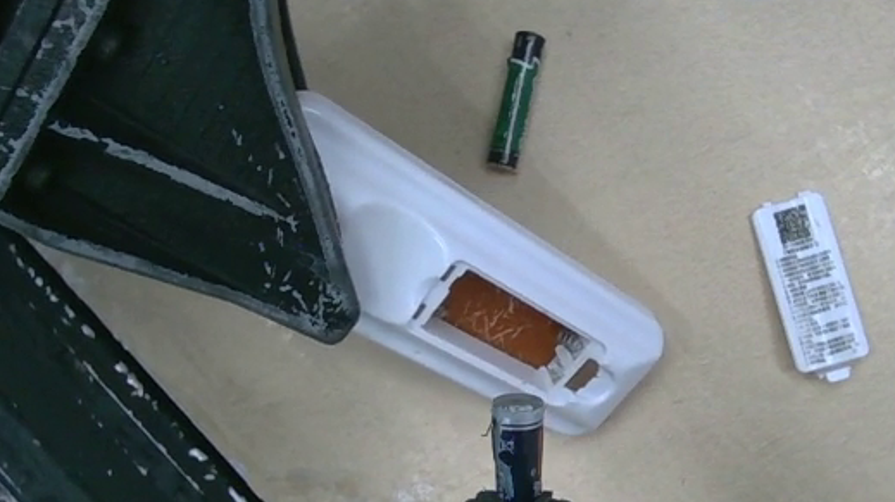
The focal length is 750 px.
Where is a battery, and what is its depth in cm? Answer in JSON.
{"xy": [523, 68], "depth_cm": 23.6}
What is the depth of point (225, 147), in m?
0.154
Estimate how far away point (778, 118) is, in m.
0.243
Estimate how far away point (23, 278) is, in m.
0.259
